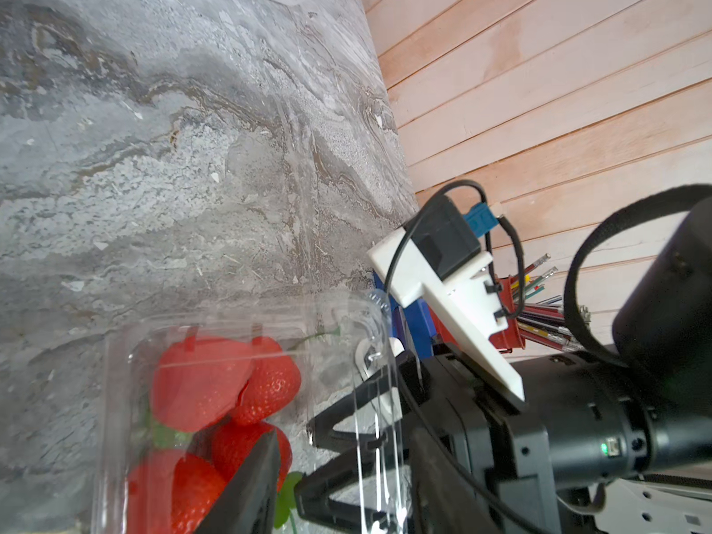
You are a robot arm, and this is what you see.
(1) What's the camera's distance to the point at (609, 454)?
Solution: 0.132 meters
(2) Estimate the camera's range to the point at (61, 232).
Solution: 0.119 meters
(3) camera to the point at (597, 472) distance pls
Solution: 0.132 meters
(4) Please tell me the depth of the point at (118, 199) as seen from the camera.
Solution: 0.138 meters
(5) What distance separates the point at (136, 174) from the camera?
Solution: 0.147 meters
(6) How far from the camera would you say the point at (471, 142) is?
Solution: 0.528 meters
